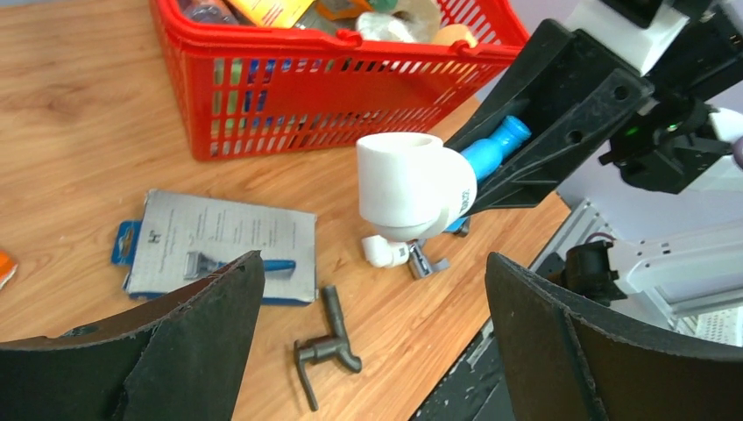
[request] To close up the space between the gripper and the grey card pack, which way should the gripper move sideways?
[reply] Left.
[request] Left or right in the image: which way should the red basket at [290, 97] be moved to line up with the gripper?
[reply] Right.
[request] quick one: in the image, would the grey card pack go down or up to get to the red basket at [290, 97]?
[reply] Up.
